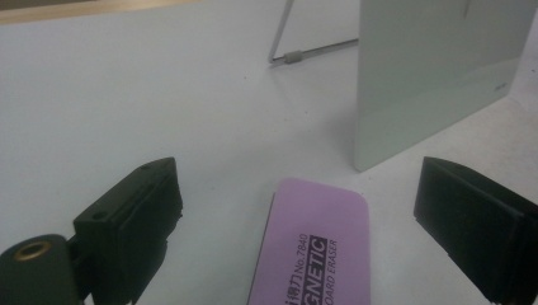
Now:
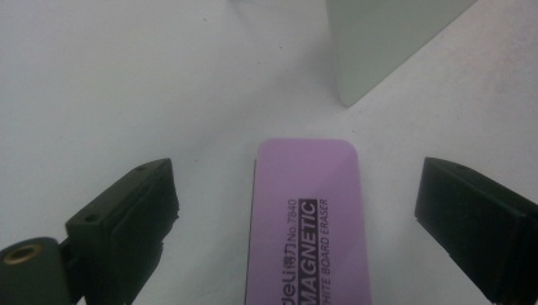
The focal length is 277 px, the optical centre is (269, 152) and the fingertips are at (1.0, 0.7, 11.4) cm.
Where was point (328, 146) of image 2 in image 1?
[342, 194]
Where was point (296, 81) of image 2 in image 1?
[315, 141]
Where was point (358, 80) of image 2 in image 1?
[372, 150]
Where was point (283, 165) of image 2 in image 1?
[299, 202]
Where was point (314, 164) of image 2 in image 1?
[328, 207]
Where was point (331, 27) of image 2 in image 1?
[359, 99]
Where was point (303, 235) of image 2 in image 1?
[310, 270]
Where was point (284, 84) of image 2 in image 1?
[305, 141]
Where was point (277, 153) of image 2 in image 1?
[295, 190]
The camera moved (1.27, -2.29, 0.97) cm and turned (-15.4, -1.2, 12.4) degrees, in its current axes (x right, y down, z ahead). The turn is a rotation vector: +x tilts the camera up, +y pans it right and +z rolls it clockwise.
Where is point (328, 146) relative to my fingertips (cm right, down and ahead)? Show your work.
Match in image 1: (342, 194)
Lens distortion: small
Corrected for the turn = (342, 194) rotated by (15.4, 1.2, -12.4) degrees = (348, 102)
Disparity in y = 102 - 146 = -44 px
Pixels from centre = 102 - 152 = -50 px
Depth = (focal length * move down - pixels from centre * move ahead) / disparity = (277 * (-2.29) - (-50) * 0.97) / (-44) = (-634.33 - (-48.5)) / (-44) = -585.83 / (-44) = 13.3 cm
Right of the camera = (x - centre x) * depth / focal length = (328 - 269) * 13.3 / 277 = 2.8 cm
Down from the camera = (y - centre y) * depth / focal length = (146 - 152) * 13.3 / 277 = -0.3 cm
Offset = (right, down, depth) - fingertips = (2.8, -0.3, 13.3) - (1.0, 0.7, 11.4) = (1.8, -1.0, 1.9) cm
Would the fingertips close on that exact spot? no
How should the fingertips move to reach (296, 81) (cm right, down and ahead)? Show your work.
Match in image 1: (315, 141)
Lens distortion: small
Corrected for the turn = (315, 141) rotated by (15.4, 1.2, -12.4) degrees = (312, 53)
Disparity in y = 53 - 81 = -28 px
Pixels from centre = 53 - 152 = -99 px
Depth = (focal length * move down - pixels from centre * move ahead) / disparity = (277 * (-2.29) - (-99) * 0.97) / (-28) = (-634.33 - (-96.03)) / (-28) = -538.3 / (-28) = 19.2 cm
Right of the camera = (x - centre x) * depth / focal length = (296 - 269) * 19.2 / 277 = 1.9 cm
Down from the camera = (y - centre y) * depth / focal length = (81 - 152) * 19.2 / 277 = -4.9 cm
Offset = (right, down, depth) - fingertips = (1.9, -4.9, 19.2) - (1.0, 0.7, 11.4) = (0.9, -5.6, 7.8) cm
Would the fingertips close on that exact spot? no
